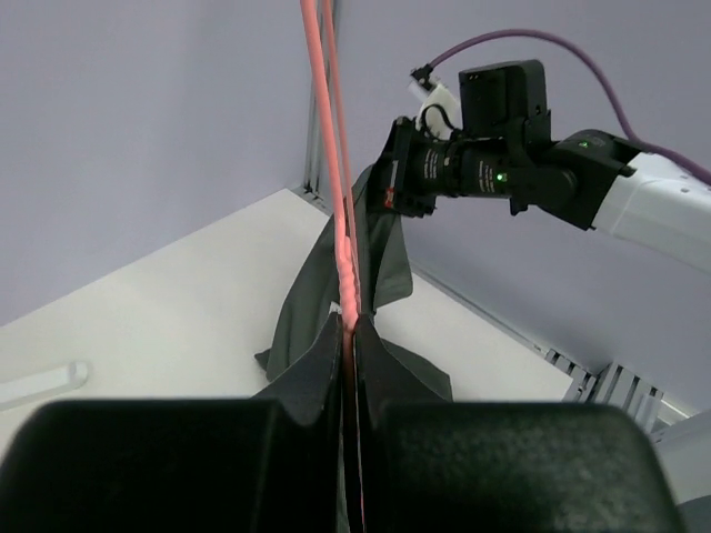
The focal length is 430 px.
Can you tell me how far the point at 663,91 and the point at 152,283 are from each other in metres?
0.80

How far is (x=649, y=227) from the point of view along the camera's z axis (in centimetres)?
32.3

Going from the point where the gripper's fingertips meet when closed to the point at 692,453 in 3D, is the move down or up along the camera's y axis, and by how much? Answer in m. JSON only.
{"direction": "down", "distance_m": 0.147}

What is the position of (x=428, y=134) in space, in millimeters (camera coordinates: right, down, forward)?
(74, -141, 448)

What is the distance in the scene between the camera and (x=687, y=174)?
1.063ft

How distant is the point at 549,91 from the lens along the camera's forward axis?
2.025 feet

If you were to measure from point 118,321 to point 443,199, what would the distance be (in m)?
0.60

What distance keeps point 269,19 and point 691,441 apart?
0.79m

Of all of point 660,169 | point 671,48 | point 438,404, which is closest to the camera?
point 438,404

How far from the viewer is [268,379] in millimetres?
641

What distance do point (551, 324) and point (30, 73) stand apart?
0.87 meters

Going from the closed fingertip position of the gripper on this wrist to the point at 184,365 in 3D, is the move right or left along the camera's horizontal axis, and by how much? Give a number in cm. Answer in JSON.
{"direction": "left", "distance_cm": 25.4}

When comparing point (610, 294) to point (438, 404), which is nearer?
point (438, 404)

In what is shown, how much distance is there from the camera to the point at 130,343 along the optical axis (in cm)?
65.1

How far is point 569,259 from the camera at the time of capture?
72.2 centimetres

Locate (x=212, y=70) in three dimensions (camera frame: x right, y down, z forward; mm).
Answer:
(-228, -316, 679)

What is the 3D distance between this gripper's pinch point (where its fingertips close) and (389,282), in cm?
35.3

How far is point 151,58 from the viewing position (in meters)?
0.59

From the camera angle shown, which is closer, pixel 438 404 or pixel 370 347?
pixel 438 404

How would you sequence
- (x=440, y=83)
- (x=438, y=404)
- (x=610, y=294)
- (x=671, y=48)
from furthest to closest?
1. (x=610, y=294)
2. (x=671, y=48)
3. (x=440, y=83)
4. (x=438, y=404)

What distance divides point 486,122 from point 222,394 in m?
0.50

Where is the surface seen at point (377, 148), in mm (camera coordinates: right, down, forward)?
(40, -248, 875)

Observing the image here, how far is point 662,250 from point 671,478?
0.24m

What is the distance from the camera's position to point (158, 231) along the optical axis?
77.0 centimetres

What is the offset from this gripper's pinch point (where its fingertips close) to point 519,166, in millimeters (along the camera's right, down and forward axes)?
(139, -108, 217)

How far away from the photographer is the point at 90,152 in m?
0.60
